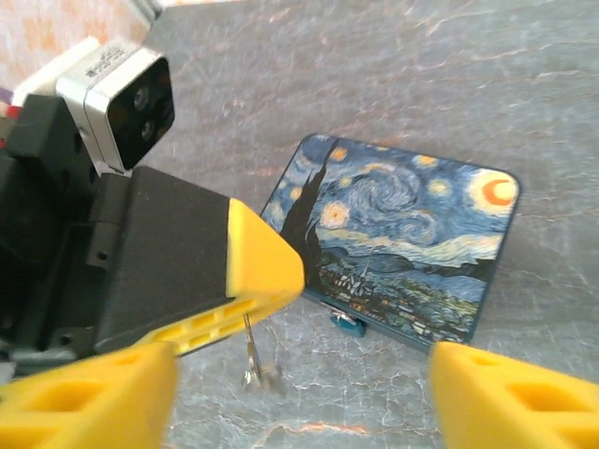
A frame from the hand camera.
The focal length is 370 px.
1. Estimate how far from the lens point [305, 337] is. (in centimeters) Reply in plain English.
Depth: 31.8 cm.
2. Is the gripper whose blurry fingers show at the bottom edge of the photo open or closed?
It is open, with a wide gap between its fingers.
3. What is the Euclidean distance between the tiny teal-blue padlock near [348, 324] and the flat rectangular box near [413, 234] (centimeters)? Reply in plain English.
The distance is about 8.6 cm.
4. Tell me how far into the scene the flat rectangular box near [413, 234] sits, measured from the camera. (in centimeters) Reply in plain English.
Looks like 24.7 cm.
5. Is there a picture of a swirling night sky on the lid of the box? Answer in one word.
Yes
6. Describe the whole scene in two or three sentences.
A flat rectangular box with a Starry Night style painting on its lid lies on a grey, veined stone-look surface, with a small teal padlock at its front edge. On the left, a black robot gripper with a yellow fingertip and a small camera mounted on it reaches in, with a thin metal object hanging below its tip. Blurry yellow fingers of another gripper show at the bottom corners.
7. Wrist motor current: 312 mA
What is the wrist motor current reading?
312 mA
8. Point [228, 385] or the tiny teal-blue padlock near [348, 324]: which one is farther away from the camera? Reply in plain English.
It's point [228, 385].
